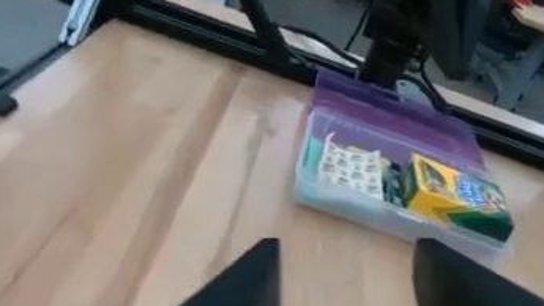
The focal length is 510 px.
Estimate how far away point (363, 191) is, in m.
0.456
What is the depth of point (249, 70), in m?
0.660
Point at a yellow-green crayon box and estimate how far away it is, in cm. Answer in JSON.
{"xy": [447, 196], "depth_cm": 46.6}
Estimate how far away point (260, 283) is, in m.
0.081
